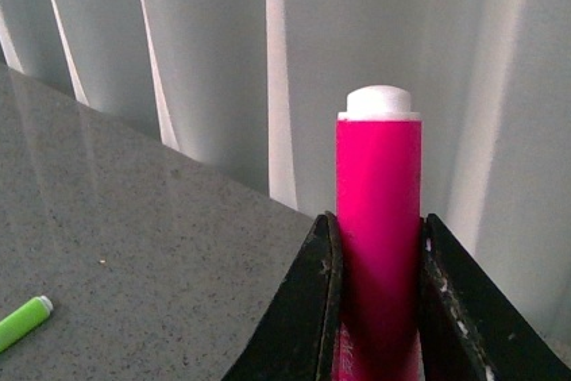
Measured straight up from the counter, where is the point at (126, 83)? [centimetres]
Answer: around 4.7 cm
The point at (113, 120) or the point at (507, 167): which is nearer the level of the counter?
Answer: the point at (113, 120)
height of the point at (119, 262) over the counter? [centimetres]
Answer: around 0.0 cm
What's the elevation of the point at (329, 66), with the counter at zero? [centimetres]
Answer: around 14.2 cm
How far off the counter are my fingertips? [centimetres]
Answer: around 23.4 cm
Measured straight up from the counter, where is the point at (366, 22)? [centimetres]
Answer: around 17.7 cm
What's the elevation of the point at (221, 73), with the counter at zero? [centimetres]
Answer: around 9.6 cm
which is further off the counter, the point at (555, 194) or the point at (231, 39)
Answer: the point at (231, 39)
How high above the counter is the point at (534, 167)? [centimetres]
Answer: around 12.7 cm
